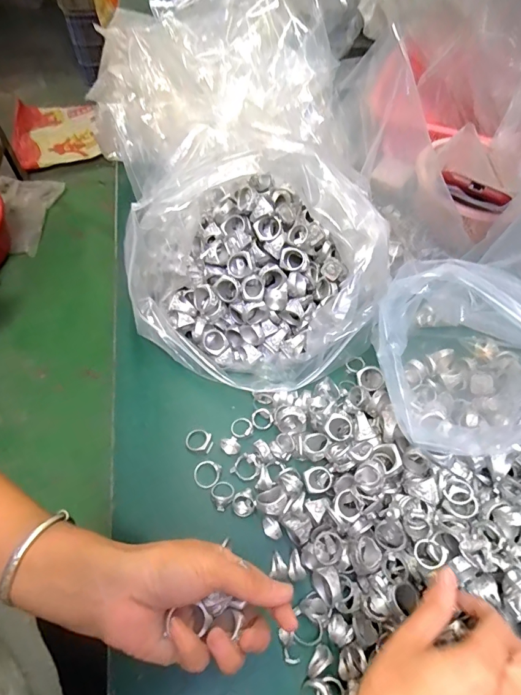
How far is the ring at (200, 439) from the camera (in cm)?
38.5
